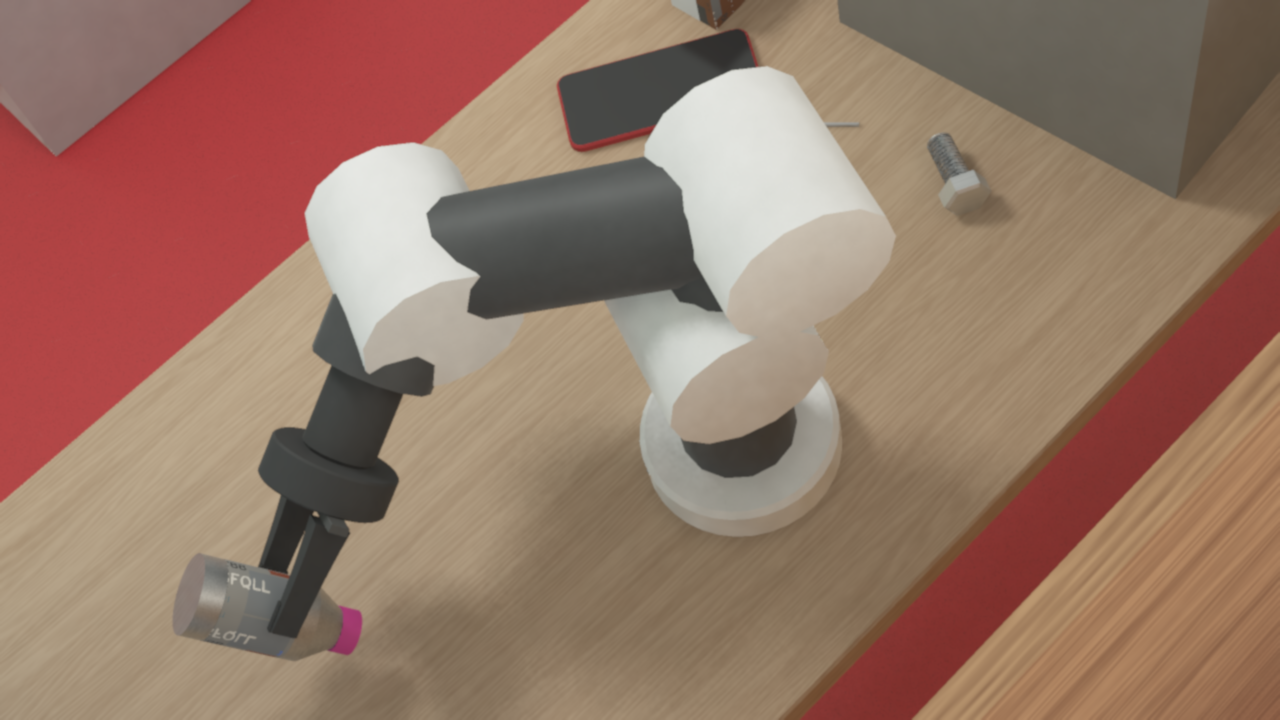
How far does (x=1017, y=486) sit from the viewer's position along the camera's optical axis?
1170 mm

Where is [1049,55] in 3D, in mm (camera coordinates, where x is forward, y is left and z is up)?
(1215, -285, 212)

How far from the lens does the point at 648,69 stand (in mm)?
1371

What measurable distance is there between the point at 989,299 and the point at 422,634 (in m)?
0.456

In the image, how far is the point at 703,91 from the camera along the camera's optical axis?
0.964 meters

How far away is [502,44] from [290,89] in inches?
11.61

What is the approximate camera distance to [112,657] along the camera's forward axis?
1206 mm

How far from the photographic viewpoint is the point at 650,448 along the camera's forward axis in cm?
117.5

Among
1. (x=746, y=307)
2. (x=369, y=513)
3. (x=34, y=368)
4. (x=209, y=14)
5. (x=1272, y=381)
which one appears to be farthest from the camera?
(x=209, y=14)

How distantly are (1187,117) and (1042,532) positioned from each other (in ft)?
2.595

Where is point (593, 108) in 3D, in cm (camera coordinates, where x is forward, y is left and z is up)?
(136.1, 3.6, 19.6)

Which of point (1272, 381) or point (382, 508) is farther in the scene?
point (382, 508)

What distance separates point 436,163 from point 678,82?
33.7 cm

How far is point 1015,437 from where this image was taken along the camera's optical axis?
1173mm

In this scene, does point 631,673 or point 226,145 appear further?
point 226,145

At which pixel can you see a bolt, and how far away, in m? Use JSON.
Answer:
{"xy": [956, 177], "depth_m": 1.245}

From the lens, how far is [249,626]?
1.080 meters

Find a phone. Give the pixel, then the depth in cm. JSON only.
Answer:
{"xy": [644, 87], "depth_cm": 136.3}

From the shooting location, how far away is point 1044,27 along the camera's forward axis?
3.918ft
